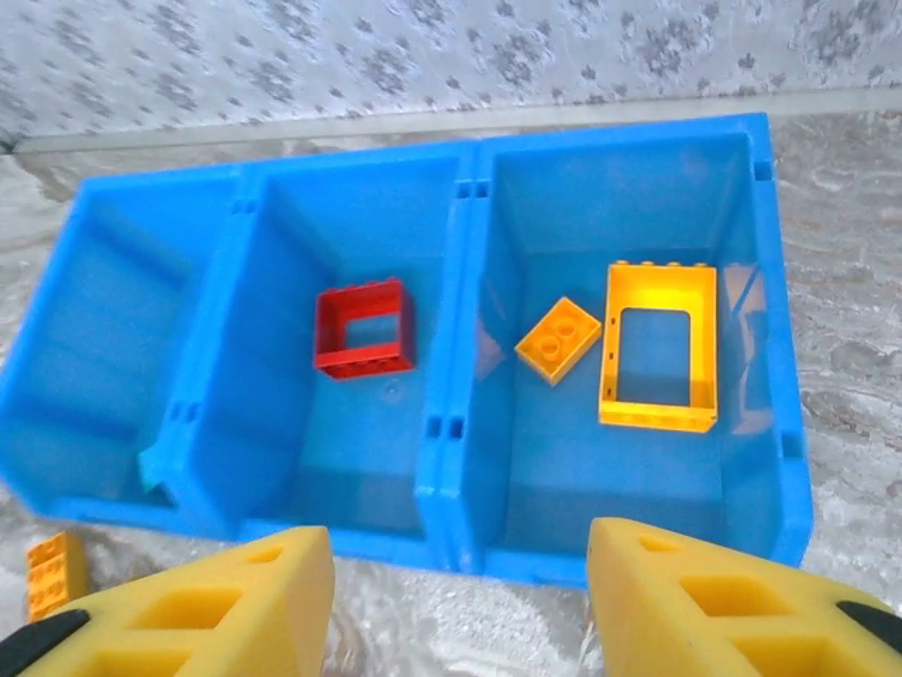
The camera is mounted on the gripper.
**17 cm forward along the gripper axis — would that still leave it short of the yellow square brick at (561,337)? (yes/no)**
Yes

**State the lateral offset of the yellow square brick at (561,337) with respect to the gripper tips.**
7.0 cm right

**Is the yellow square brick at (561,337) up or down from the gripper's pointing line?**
Down

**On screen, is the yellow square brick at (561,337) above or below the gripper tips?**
Above

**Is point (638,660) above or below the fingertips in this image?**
Below

